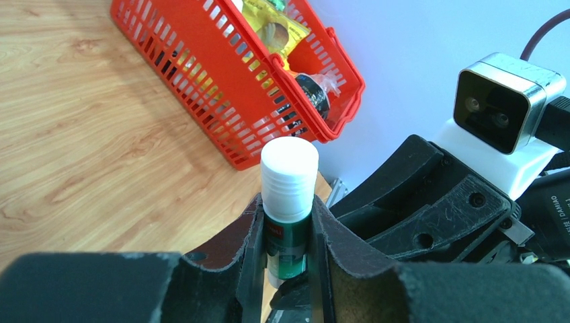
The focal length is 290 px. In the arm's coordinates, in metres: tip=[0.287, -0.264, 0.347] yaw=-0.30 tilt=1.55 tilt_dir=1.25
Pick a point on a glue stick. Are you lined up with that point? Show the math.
Glue stick: pixel (290, 154)
Where the gripper would land, going straight down: (93, 301)
Offset right in the picture ≈ -0.035 m (as if seen from straight overhead; perspective puts the point's pixel right of the landing spot)
Offset up in the picture ≈ -0.015 m (as if seen from straight overhead; perspective puts the point's pixel above the landing spot)
Picture right, in the arm's axes = (cos(yaw), sin(yaw)) = (cos(-0.30), sin(-0.30)) = (0.955, -0.296)
Picture up, in the arm's axes = (-sin(yaw), cos(yaw)) = (0.296, 0.955)
Move = offset right * picture right + offset up * picture up = -0.035 * (0.955, -0.296) + (-0.015) * (0.296, 0.955) = (-0.038, -0.004) m
Goal = tip + move = (0.287, -0.264) + (-0.038, -0.004) = (0.249, -0.268) m
Length of the move = sqrt((-0.038)^2 + (-0.004)^2) = 0.038 m
Lined up (within 0.02 m)? 0.038 >= 0.02, so no
